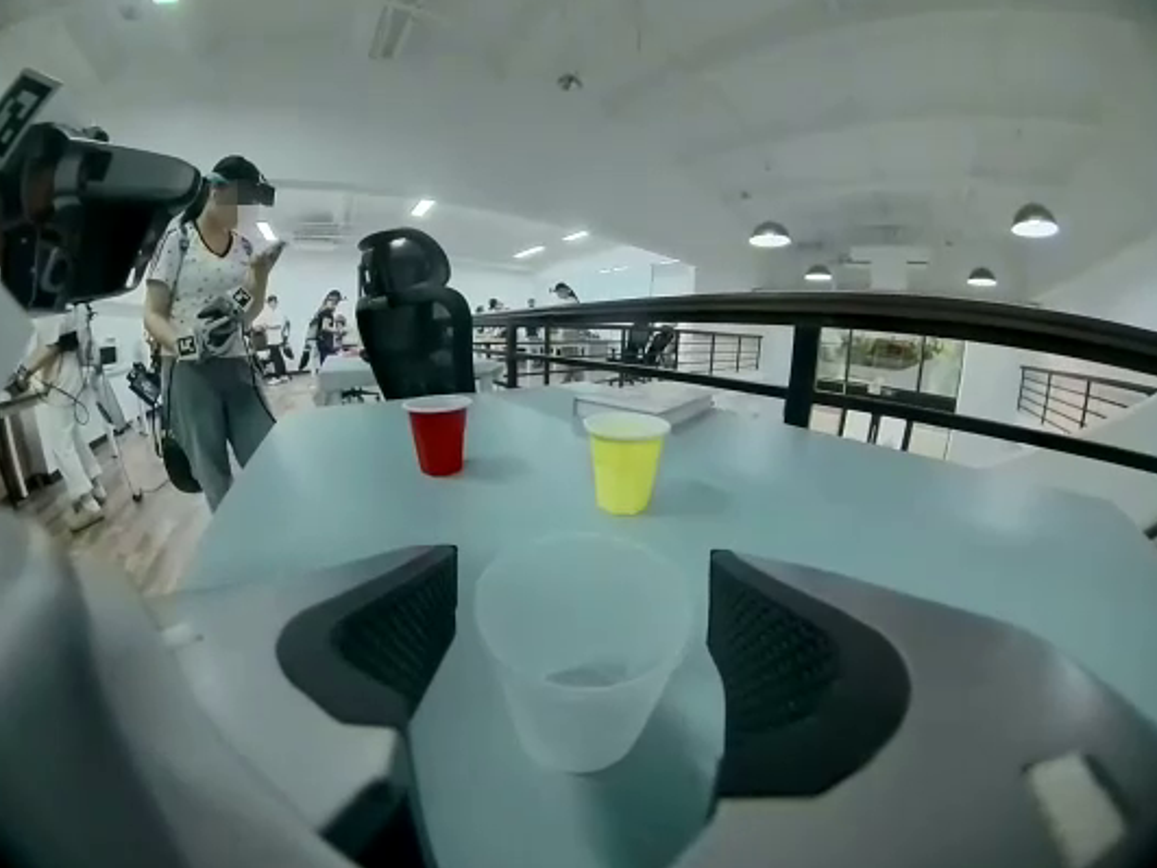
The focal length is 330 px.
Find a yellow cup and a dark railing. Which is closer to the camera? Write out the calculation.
Yellow cup: at (626, 461), depth: about 26.6 cm
Dark railing: at (883, 317), depth: about 54.1 cm
Depths: 26.6 < 54.1
Closer: yellow cup
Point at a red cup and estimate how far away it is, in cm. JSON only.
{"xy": [441, 435], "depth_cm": 33.6}
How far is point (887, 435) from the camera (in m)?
5.504
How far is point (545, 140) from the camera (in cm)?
307.0
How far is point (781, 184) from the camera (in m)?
3.931
